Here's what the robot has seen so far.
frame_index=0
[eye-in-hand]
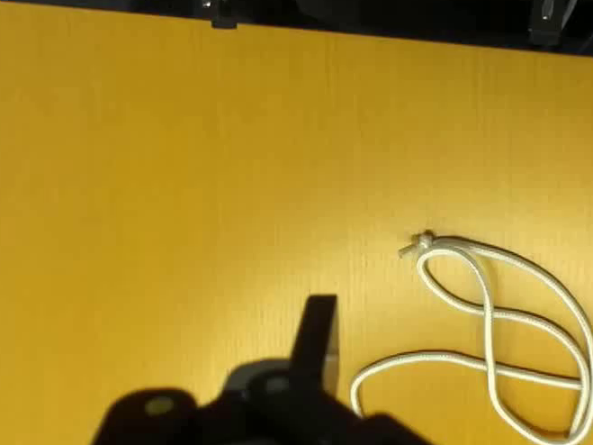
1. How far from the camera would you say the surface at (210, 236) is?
53.2 centimetres
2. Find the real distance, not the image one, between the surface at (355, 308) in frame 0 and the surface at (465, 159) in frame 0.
14.1 centimetres
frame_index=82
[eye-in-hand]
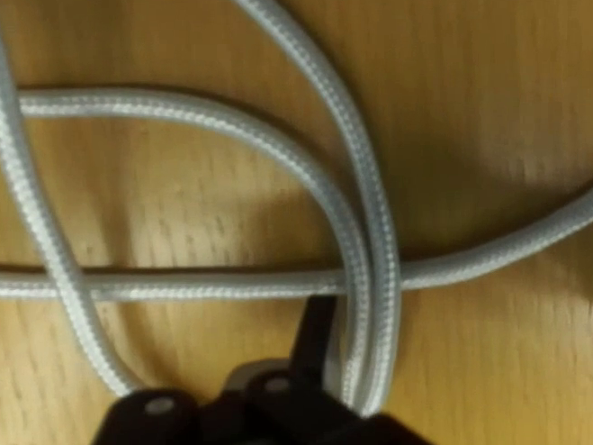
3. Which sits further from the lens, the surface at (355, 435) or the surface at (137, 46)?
the surface at (137, 46)
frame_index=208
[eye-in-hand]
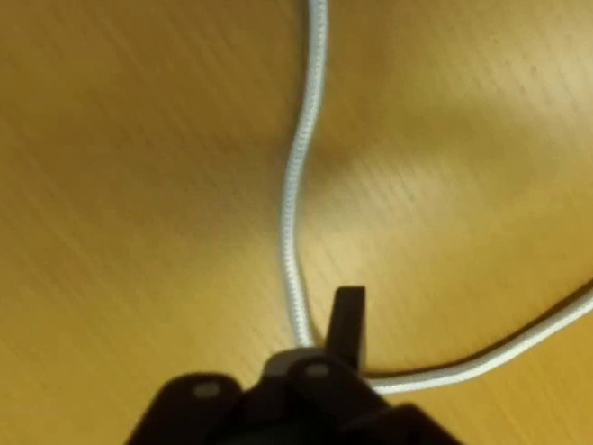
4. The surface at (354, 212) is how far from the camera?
23.7 centimetres
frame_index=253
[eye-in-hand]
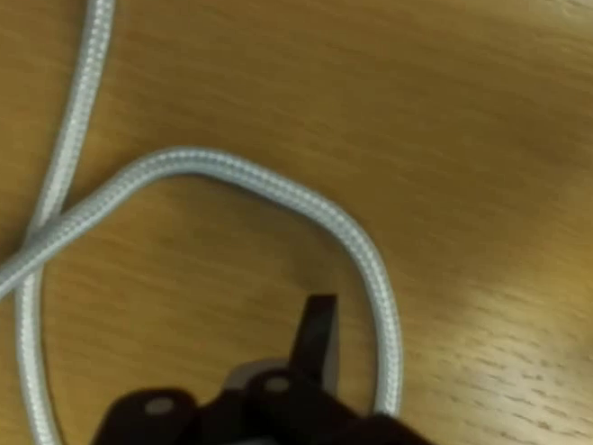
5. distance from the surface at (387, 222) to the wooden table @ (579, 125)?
5.3 centimetres
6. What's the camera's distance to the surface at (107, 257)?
18.6 centimetres
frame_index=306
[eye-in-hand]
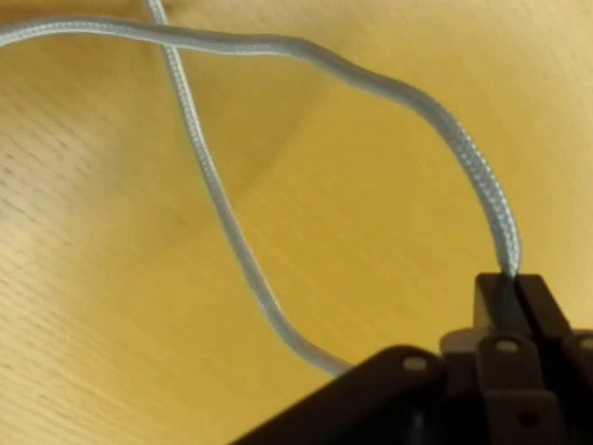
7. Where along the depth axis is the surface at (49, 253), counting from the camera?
30.3 centimetres
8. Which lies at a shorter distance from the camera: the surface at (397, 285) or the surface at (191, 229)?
the surface at (191, 229)
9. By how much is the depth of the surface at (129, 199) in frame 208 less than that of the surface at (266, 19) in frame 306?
5.0 centimetres
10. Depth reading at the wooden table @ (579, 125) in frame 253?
15.3 centimetres
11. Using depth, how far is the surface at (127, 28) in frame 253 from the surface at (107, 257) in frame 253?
6.0 centimetres
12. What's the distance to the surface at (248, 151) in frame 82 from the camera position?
16.5 centimetres
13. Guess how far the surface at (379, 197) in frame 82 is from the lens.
16.2 centimetres
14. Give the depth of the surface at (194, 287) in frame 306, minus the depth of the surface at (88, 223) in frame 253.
14.9 centimetres
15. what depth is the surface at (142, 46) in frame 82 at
16.1 centimetres
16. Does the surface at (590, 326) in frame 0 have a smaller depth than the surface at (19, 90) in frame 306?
nope
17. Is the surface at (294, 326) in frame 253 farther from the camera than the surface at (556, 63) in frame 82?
yep
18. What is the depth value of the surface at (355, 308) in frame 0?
49.9 centimetres
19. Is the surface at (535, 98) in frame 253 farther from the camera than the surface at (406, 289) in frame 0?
nope
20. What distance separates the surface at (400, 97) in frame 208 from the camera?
22.3 centimetres
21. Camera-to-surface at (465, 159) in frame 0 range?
44.7 centimetres
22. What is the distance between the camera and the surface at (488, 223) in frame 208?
23.6 centimetres
